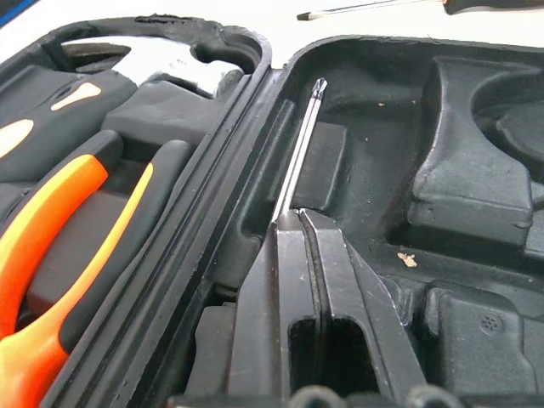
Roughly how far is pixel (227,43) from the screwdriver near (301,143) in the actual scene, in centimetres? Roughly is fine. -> 8 cm
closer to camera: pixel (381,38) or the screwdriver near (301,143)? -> the screwdriver near (301,143)
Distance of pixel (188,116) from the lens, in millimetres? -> 140 mm
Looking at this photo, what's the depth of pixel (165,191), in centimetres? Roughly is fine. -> 11 cm
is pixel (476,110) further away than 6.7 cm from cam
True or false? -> true
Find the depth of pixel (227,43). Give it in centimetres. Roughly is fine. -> 17 cm
